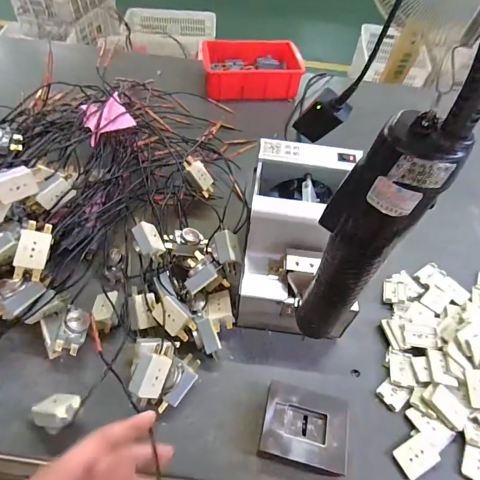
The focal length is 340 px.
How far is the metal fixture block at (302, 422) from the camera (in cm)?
33.6
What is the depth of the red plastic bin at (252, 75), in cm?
72.7
